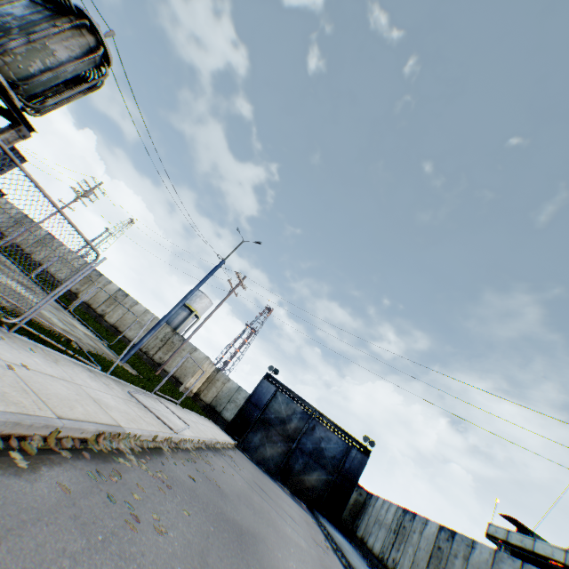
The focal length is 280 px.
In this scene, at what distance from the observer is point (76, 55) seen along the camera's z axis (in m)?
7.54

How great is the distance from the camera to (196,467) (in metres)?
7.84

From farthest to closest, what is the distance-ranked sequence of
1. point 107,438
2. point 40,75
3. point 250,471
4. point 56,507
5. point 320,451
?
point 320,451 > point 250,471 > point 40,75 > point 107,438 > point 56,507

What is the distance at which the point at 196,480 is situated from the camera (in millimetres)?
6750

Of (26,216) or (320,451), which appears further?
(26,216)

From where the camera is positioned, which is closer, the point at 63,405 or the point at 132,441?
the point at 63,405

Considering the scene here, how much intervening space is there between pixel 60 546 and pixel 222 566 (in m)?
2.68

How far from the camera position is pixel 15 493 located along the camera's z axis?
250cm

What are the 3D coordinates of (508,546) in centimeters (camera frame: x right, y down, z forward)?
(1524, 1785, 1939)

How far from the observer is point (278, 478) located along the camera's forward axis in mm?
22734

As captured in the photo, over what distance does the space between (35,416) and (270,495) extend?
42.6 ft

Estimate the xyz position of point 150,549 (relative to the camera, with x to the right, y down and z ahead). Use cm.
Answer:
(-150, 298, 320)

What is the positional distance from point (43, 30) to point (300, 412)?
26.4 m

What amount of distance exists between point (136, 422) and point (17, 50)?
30.1 feet

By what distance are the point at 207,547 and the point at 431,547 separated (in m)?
13.8

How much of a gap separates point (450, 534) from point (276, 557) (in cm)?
1055

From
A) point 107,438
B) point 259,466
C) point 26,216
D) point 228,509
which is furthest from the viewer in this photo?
point 26,216

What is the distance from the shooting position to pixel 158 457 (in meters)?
6.24

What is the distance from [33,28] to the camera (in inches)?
275

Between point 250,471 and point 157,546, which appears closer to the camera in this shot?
point 157,546

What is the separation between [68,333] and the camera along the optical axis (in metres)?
10.1

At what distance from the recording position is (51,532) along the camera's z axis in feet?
7.94

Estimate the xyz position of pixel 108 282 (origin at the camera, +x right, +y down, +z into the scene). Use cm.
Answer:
(-1670, -21, 2706)
